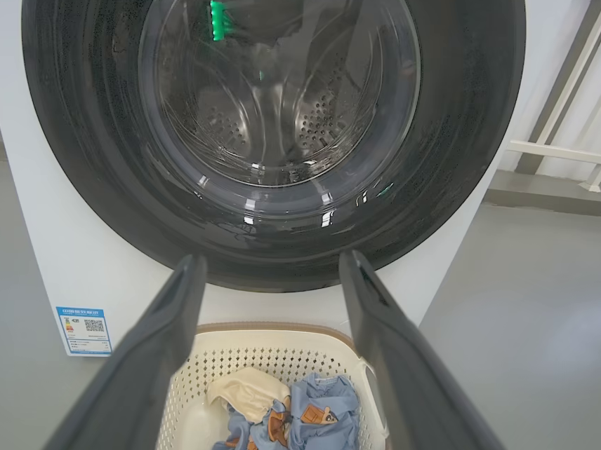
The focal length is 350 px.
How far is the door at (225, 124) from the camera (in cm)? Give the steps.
Actual span ≈ 43.5 cm
Edge pixels: (40, 124), (507, 124)
Span in pixels = 507 - 40 = 467 px
Depth = focal length · actual span / span in pixels = 350 · 43.5 / 467 = 32.6 cm
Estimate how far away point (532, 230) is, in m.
1.109
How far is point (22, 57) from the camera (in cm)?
30.4
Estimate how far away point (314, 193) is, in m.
0.430
